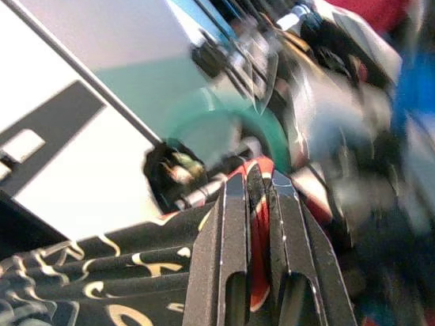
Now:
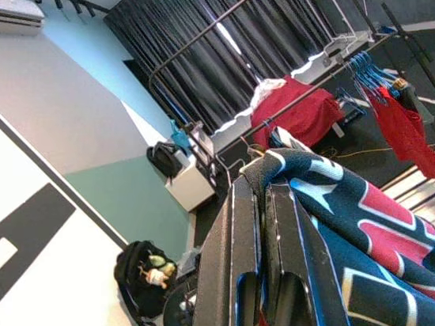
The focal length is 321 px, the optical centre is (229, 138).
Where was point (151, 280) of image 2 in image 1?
[176, 178]
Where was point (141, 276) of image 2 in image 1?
[166, 173]
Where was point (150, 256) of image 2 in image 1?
[176, 154]
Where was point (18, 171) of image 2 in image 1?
[44, 66]
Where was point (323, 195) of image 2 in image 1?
out of view
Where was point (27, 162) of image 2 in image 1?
[54, 57]
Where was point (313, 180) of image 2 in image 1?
out of view
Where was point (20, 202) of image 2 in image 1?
[47, 96]
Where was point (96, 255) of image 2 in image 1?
[127, 152]
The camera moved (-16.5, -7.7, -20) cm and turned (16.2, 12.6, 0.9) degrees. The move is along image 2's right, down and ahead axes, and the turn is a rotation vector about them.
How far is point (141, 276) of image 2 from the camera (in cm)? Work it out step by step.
In image 1: (166, 173)
Lens distortion: small
Without the rotation = (166, 173) rotated by (-16.2, -12.6, -0.9) degrees = (81, 279)
Shift in x = 81 - 141 = -60 px
Pixels from centre = 81 - 229 = -148 px
Depth = (focal length * move right - pixels from centre * move ahead) / shift = (321 * (-16.5) - (-148) * (-20)) / (-60) = (-5296.5 - 2960) / (-60) = -8256.5 / (-60) = 137.6 cm
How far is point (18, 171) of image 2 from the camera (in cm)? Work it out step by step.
In image 1: (44, 66)
Lens distortion: small
Without the rotation = (44, 66) rotated by (-16.2, -12.6, -0.9) degrees = (-60, 158)
Shift in x = -60 - 18 = -78 px
Pixels from centre = -60 - 229 = -289 px
Depth = (focal length * move right - pixels from centre * move ahead) / shift = (321 * (-16.5) - (-289) * (-20)) / (-78) = (-5296.5 - 5780) / (-78) = -11076.5 / (-78) = 142.0 cm
